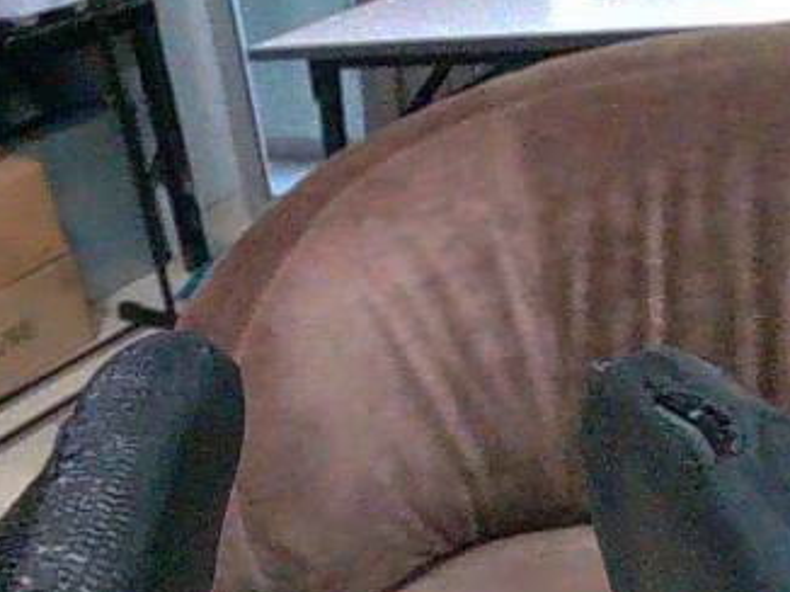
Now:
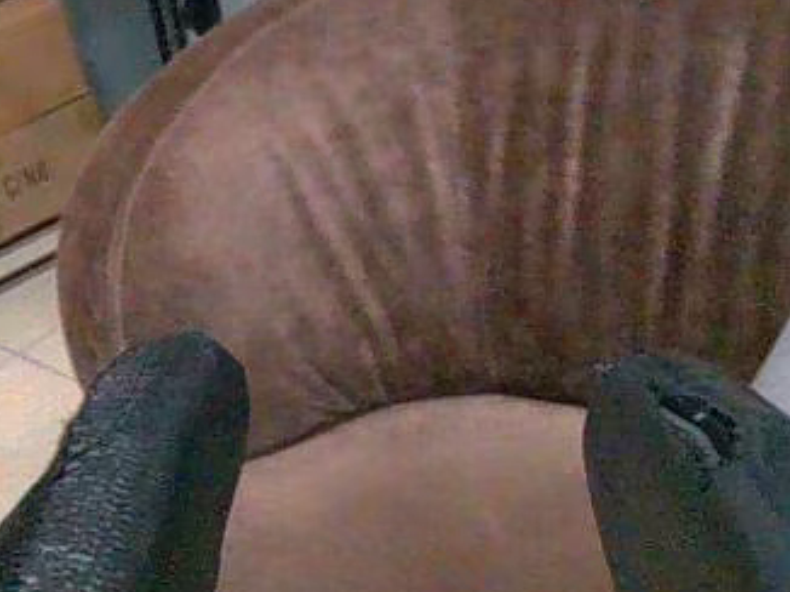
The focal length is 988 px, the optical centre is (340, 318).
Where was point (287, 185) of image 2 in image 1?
[383, 334]
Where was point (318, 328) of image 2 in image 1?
[418, 471]
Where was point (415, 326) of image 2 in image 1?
[509, 463]
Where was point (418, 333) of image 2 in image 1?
[511, 470]
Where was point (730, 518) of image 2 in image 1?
on the gripper
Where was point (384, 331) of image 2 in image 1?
[479, 470]
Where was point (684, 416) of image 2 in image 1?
on the gripper
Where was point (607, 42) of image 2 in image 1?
[677, 186]
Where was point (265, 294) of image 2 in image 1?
[369, 442]
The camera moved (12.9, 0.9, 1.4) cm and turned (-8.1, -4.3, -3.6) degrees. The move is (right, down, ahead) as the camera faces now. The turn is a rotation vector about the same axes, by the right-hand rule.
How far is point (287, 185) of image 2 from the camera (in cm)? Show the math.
In image 1: (383, 334)
Lens distortion: small
Without the rotation = (383, 334) rotated by (8.1, 4.3, 3.6) degrees = (462, 198)
Shift in x = 462 − 287 = 175 px
Pixels from centre = 462 − 340 = 122 px
Depth = (focal length × move right − pixels from centre × move ahead) ÷ shift = (988 × 12.9 − 122 × 1.4) ÷ 175 = (12745.2 − 170.8) ÷ 175 = 12574.4 ÷ 175 = 71.9 cm
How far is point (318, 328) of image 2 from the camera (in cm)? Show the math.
In image 1: (418, 471)
Lens distortion: small
Without the rotation = (418, 471) rotated by (8.1, 4.3, 3.6) degrees = (486, 338)
Shift in x = 486 − 318 = 168 px
Pixels from centre = 486 − 340 = 146 px
Depth = (focal length × move right − pixels from centre × move ahead) ÷ shift = (988 × 12.9 − 146 × 1.4) ÷ 168 = (12745.2 − 204.4) ÷ 168 = 12540.8 ÷ 168 = 74.6 cm
